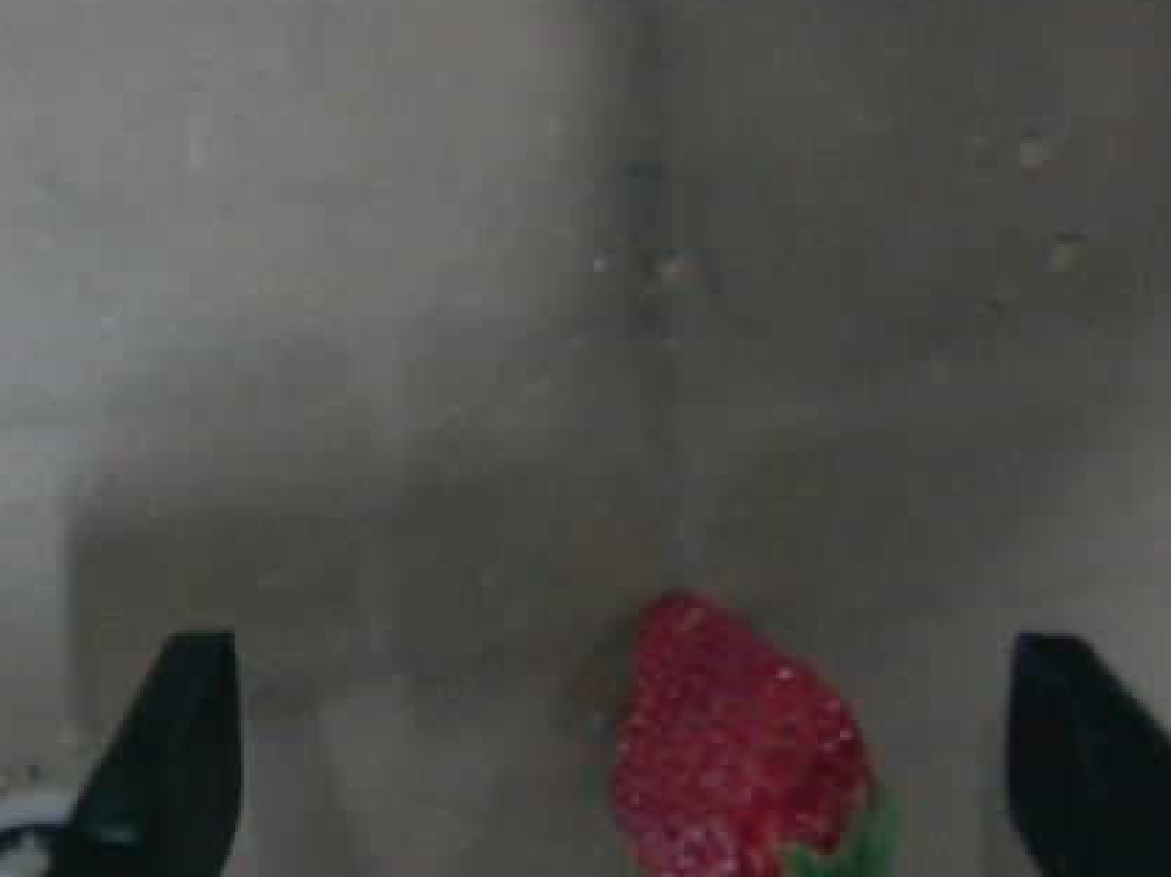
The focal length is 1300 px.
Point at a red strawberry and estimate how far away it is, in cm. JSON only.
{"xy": [752, 808], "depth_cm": 13.6}
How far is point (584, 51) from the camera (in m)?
0.145
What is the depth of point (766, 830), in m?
0.135
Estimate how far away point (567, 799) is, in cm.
15.2
